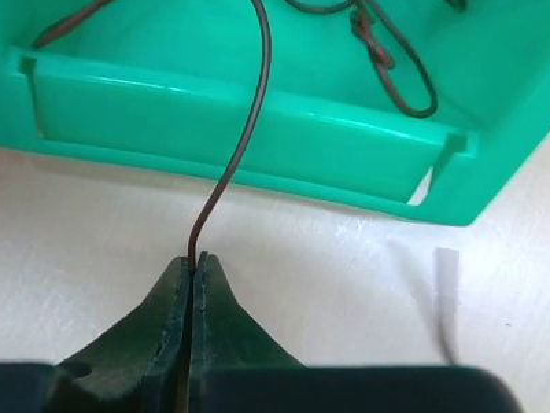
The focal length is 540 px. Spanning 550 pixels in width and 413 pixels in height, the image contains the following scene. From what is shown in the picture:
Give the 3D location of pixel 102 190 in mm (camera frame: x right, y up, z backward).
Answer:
(-51, 5, -154)

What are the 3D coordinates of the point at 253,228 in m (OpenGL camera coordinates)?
(-0.007, -0.006, -0.160)

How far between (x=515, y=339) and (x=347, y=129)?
0.093 metres

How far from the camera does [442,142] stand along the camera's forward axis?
0.128 m

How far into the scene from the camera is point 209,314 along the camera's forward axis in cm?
9.9

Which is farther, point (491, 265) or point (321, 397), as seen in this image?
point (491, 265)

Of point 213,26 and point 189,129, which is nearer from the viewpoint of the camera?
point 189,129

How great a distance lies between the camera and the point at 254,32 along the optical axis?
15.9 centimetres

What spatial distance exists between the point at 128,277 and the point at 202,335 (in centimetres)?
7.2

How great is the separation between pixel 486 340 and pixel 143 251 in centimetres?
10.6

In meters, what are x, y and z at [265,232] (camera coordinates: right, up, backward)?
(-0.003, -0.008, -0.161)

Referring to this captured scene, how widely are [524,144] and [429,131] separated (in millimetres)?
20

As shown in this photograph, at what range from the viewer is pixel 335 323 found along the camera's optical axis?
0.164 m

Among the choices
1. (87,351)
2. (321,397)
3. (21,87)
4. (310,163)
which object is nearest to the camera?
(321,397)

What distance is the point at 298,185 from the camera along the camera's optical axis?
13.7cm

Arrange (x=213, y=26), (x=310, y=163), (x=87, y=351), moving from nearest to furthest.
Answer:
(x=87, y=351)
(x=310, y=163)
(x=213, y=26)

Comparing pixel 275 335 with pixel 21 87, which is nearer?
pixel 21 87

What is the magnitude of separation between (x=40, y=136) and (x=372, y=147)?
0.077 meters

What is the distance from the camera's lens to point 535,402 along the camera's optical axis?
0.565ft

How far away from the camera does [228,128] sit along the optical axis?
4.83 inches

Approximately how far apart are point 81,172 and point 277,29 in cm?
7.1

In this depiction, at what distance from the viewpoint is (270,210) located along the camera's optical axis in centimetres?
16.1

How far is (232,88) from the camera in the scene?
119mm
